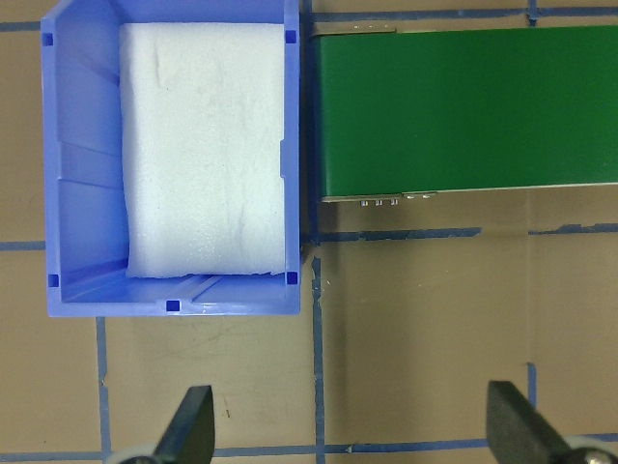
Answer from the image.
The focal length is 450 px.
[request] Depth estimate for point 548,59, please. Report lengths in millimeters. Just the number.
[reply] 419
[request] What is the distance between the camera and point 97,200 (millimeters)? Just the number.
[reply] 413
[request] Quick one: depth of point 591,334 (millimeters)? Just the number.
[reply] 503
[request] What's the range from the camera to point 84,35 (millimeters)? Just the number.
[reply] 395
[request] Is point 444,282 less than 200 millimetres out from the lens? (Y/N)
[reply] N
[request] Is it point 500,157 or point 582,271 that's closer to the camera?
[reply] point 500,157
[request] Give me the direct distance from point 582,271 to point 500,157. Report lengths in millimeters. Just the number.
[reply] 187
[request] If you measured straight from point 591,334 to point 97,200 with a ruler, what would you get (millimeters)? Just the number.
[reply] 540
